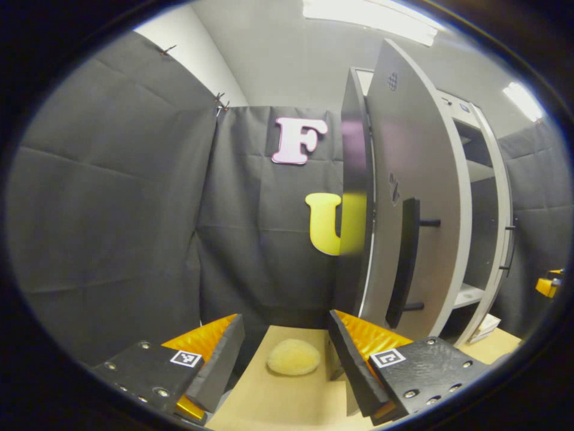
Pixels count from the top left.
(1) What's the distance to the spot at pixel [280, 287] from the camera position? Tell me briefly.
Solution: I'd estimate 82.2 cm.
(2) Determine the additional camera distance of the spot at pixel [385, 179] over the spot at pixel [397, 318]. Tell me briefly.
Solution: The spot at pixel [385, 179] is 17.0 cm farther back.
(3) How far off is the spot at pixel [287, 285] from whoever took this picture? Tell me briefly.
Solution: Roughly 82.2 cm.
